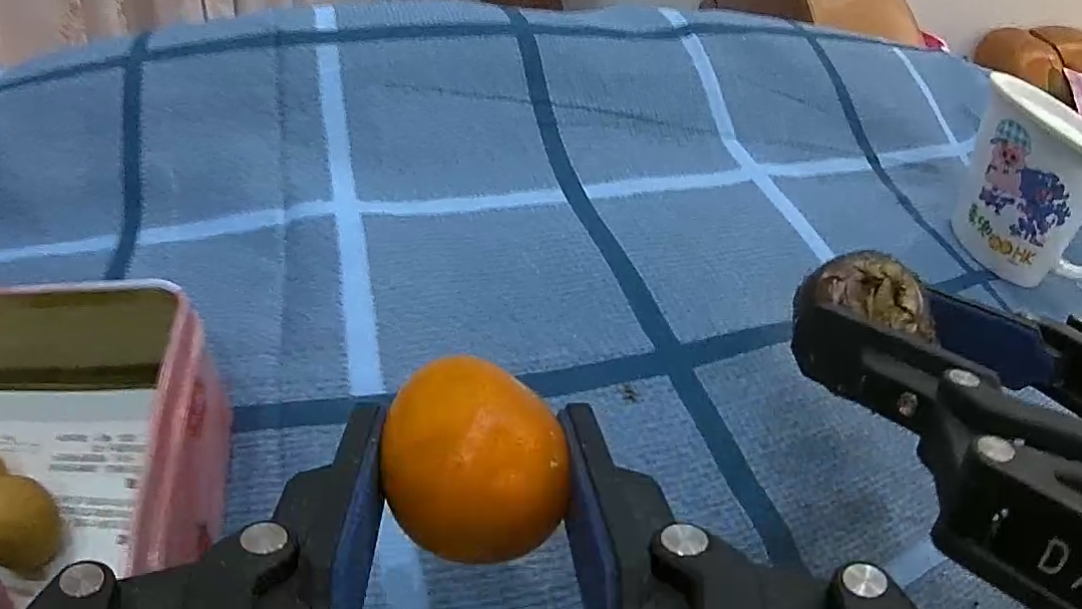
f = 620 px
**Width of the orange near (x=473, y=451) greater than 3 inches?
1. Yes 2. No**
2

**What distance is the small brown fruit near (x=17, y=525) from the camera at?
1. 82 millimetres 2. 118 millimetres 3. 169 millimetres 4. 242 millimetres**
2

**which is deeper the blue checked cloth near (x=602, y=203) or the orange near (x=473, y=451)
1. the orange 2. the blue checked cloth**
2

